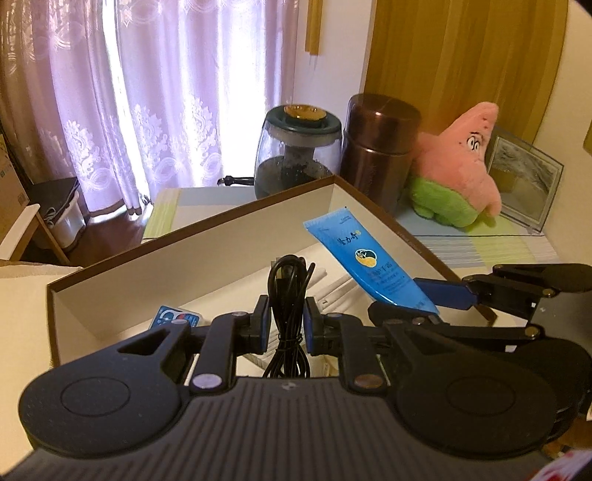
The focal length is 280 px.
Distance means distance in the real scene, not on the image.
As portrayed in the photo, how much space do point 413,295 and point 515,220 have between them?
53.5 cm

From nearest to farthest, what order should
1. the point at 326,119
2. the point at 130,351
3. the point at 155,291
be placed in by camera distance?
the point at 130,351
the point at 155,291
the point at 326,119

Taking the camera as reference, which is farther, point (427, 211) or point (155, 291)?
point (427, 211)

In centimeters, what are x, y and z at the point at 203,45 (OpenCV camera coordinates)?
(-36.9, -82.7, 95.3)

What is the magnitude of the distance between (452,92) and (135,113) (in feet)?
4.255

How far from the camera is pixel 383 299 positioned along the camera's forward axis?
0.558 feet

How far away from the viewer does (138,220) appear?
146.8 cm

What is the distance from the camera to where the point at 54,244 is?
1.065 m

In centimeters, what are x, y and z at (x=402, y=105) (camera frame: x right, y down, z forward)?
(16.7, -19.1, 34.8)

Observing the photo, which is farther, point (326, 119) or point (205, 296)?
point (326, 119)

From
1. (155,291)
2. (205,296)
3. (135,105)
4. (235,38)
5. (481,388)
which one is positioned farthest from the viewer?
(135,105)

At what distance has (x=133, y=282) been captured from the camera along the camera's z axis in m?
0.238

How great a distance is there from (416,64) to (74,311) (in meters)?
0.566

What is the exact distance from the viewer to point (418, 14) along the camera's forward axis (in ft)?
0.935

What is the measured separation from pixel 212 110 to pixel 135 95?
39.5 cm

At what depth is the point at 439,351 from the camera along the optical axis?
7.0 centimetres

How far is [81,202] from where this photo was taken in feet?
4.342

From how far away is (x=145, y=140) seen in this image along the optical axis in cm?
120.8

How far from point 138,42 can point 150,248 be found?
1.195m

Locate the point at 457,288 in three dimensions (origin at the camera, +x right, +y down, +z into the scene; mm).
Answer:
(108, 34, 150)

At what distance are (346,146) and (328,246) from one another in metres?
0.231

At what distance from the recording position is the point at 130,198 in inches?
54.98
